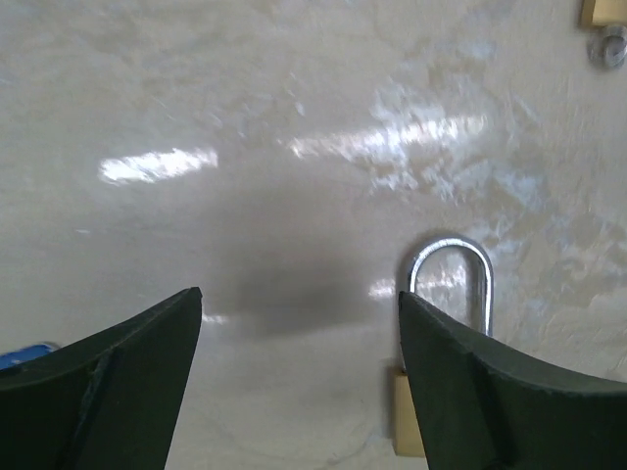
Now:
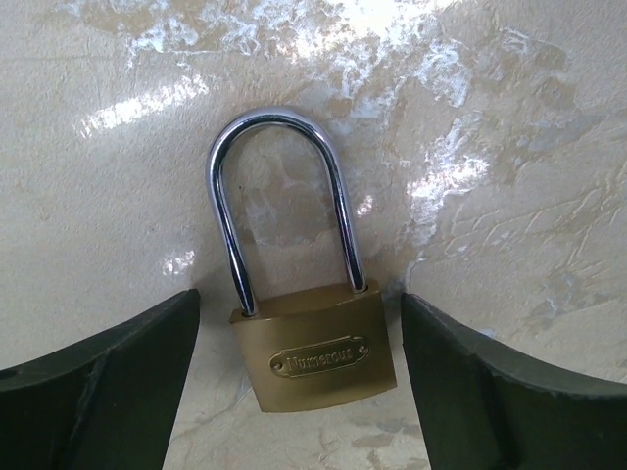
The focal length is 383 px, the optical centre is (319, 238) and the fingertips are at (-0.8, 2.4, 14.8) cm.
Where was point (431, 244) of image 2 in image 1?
[531, 339]
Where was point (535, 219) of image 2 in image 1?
[598, 333]
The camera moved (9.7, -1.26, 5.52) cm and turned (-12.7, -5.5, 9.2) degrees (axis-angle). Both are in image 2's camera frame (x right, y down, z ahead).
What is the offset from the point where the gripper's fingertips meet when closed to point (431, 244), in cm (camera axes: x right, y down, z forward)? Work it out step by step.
Same point in image 1: (531, 339)
Lens distortion: small
With the camera's turn undone = (531, 339) rotated by (12.7, 5.5, -9.2) degrees = (583, 217)
Disparity in x = 583 − 431 = 152 px
Pixels from centre = 583 − 319 = 264 px
Depth = (focal length × move right − pixels from centre × move ahead) / disparity = (383 × 9.7 − 264 × 5.52) / 152 = (3715.1 − 1457.28) / 152 = 2257.82 / 152 = 14.9 cm
Right of the camera = (x − centre x) × depth / focal length = (431 − 319) × 14.9 / 383 = 4.4 cm
Down from the camera = (y − centre y) × depth / focal length = (244 − 238) × 14.9 / 383 = 0.2 cm
From the fingertips = (right, down, depth) − fingertips = (4.4, 0.2, 14.9) − (-0.8, 2.4, 14.8) = (5.2, -2.2, 0.1) cm
Between the fingers? no
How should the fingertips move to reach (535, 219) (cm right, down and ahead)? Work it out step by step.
Same point in image 1: (598, 333)
Lens distortion: small
With the camera's turn undone = (598, 333) rotated by (12.7, 5.5, -9.2) degrees = (659, 199)
Disparity in x = 659 − 535 = 124 px
Pixels from centre = 659 − 319 = 340 px
Depth = (focal length × move right − pixels from centre × move ahead) / disparity = (383 × 9.7 − 340 × 5.52) / 124 = (3715.1 − 1876.8) / 124 = 1838.3 / 124 = 14.8 cm
Right of the camera = (x − centre x) × depth / focal length = (535 − 319) × 14.8 / 383 = 8.3 cm
Down from the camera = (y − centre y) × depth / focal length = (219 − 238) × 14.8 / 383 = -0.7 cm
From the fingertips = (right, down, depth) − fingertips = (8.3, -0.7, 14.8) − (-0.8, 2.4, 14.8) = (9.1, -3.1, 0.0) cm
Between the fingers? no
